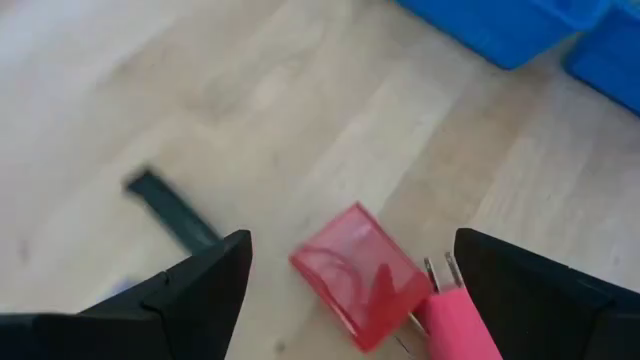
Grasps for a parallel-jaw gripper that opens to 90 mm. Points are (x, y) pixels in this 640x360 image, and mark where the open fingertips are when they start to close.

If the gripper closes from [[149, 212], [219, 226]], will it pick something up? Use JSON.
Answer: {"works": false, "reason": "too_narrow"}

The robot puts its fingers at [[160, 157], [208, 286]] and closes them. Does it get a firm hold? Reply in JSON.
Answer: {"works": true}

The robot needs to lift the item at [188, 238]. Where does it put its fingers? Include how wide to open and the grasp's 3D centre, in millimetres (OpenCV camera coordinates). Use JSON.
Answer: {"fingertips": [[155, 245], [211, 194]], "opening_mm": 37, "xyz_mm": [-72, 19, 168]}

